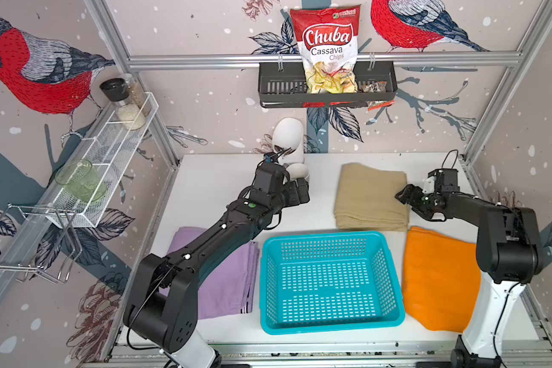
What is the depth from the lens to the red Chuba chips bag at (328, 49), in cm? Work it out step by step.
Opposite edges: (299, 49), (357, 49)
Actual size ≈ 15.7 cm
Size in the image = 357 - 299 = 58 px
Focal length ≈ 310 px
Depth = focal length × actual size / size in the image = 310 × 15.7 / 58 = 83.9 cm
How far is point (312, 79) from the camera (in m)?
0.89
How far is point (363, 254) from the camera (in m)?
0.95
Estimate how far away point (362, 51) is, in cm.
96.6
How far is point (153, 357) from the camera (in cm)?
81.5
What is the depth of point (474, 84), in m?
1.06
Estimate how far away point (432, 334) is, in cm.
81.3
